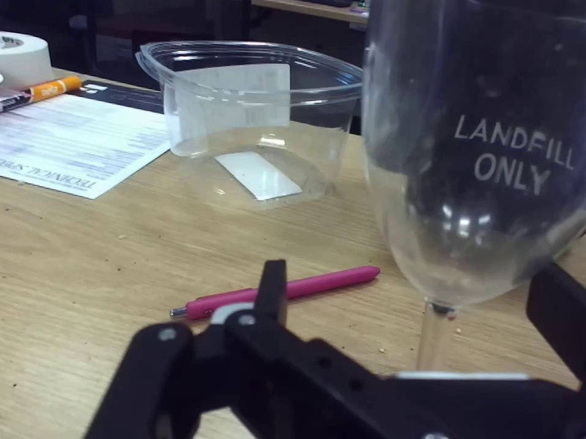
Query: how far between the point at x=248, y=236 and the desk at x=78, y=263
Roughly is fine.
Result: 5 inches
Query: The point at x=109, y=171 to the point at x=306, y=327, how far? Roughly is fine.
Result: 10 inches
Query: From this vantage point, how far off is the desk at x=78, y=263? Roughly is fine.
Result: 13 inches
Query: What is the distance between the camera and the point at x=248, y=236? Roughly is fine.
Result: 14 inches
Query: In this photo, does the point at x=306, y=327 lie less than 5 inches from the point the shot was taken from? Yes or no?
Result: no
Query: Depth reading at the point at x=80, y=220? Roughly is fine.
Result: 14 inches
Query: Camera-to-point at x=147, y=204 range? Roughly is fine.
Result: 15 inches
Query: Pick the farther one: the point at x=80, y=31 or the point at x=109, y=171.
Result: the point at x=80, y=31
